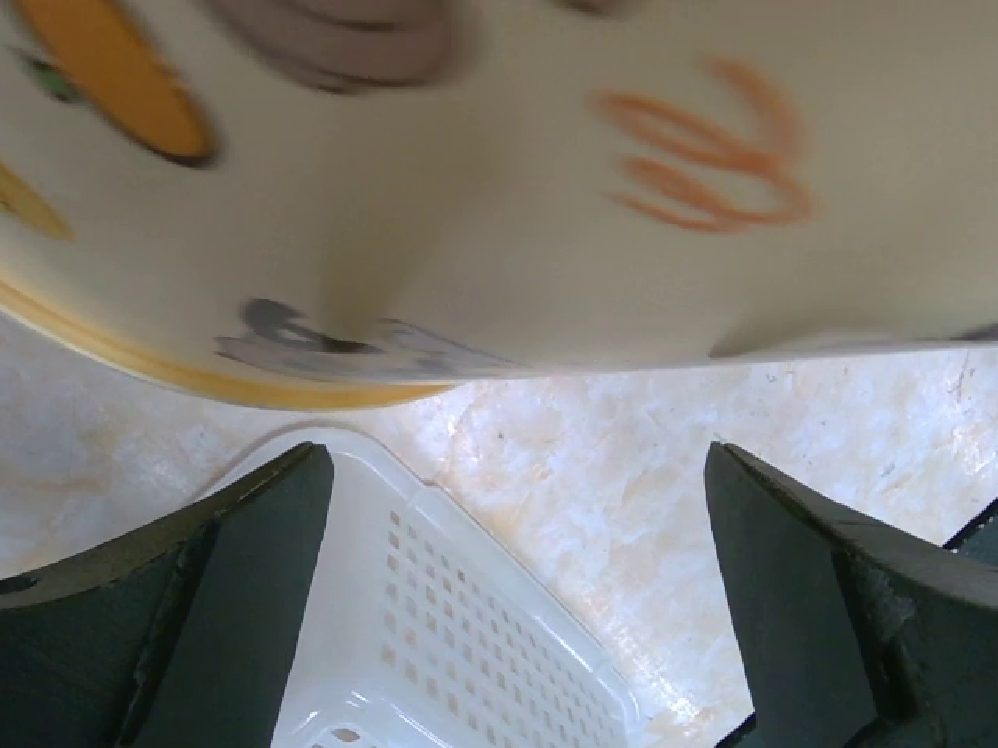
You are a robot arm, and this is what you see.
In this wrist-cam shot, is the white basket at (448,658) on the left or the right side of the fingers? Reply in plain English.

Going by the photo, left.

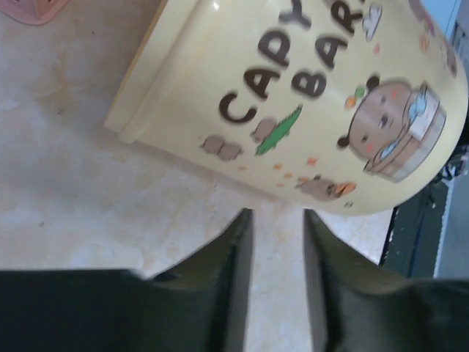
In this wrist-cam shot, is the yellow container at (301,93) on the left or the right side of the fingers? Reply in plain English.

Going by the photo, right.

